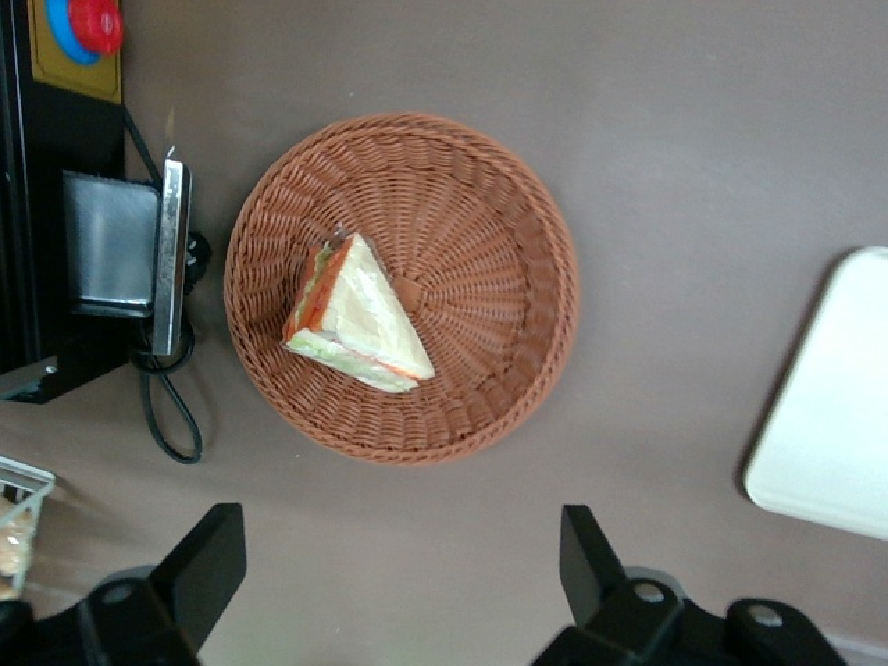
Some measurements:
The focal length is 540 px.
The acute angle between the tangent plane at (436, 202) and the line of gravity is 83°.
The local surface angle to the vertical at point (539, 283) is 28°.
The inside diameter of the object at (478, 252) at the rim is 273 millimetres.
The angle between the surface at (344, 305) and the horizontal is 72°.
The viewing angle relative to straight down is 14°.
